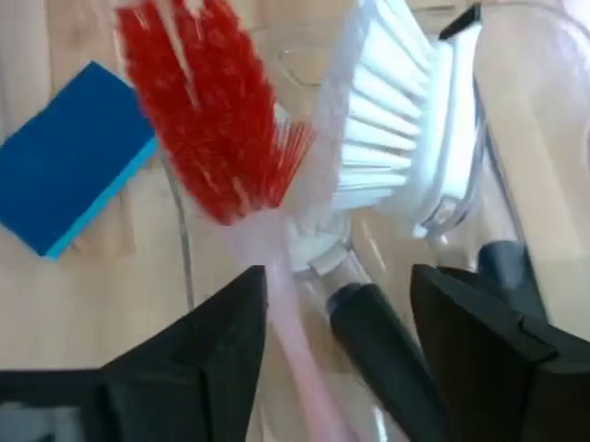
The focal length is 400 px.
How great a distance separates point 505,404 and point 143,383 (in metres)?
0.057

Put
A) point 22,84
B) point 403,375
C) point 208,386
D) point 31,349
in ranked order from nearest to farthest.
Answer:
point 208,386 → point 403,375 → point 31,349 → point 22,84

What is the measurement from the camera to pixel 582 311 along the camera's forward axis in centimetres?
22.7

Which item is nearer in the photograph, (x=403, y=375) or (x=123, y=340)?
(x=403, y=375)

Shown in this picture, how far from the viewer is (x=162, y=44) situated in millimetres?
124

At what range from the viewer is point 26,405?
0.120ft

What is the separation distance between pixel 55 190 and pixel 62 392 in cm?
22.3

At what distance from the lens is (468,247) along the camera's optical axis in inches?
9.25

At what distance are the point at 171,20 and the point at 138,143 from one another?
0.409ft

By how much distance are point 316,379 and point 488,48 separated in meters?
0.244

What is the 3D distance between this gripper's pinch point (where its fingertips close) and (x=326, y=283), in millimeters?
116

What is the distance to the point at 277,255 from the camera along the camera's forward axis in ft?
0.734

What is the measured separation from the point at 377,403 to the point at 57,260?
7.67 inches

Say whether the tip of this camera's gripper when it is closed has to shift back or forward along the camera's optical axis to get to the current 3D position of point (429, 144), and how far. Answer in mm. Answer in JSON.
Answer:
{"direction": "forward", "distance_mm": 35}

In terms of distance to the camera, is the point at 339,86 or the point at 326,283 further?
the point at 326,283

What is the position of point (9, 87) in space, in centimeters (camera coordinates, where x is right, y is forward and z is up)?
(-17.9, 25.4, 8.3)

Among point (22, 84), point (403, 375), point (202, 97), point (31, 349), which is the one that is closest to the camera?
point (202, 97)

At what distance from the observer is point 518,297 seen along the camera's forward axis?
22.3cm

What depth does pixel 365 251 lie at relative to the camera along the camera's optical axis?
233 mm

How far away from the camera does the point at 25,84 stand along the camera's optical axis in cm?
25.5

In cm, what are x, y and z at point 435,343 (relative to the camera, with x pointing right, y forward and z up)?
(3.2, 9.0, -2.8)

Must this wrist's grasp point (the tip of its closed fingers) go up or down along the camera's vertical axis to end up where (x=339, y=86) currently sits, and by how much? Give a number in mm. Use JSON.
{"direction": "up", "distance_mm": 65}

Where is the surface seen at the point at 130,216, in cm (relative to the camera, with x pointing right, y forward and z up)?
(-9.5, 23.6, 0.3)

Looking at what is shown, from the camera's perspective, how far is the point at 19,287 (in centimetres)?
22.5

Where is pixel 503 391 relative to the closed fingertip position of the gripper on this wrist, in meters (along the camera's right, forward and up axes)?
(0.020, -0.043, -0.010)

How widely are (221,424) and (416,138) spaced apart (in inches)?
4.52

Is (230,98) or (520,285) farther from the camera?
(520,285)
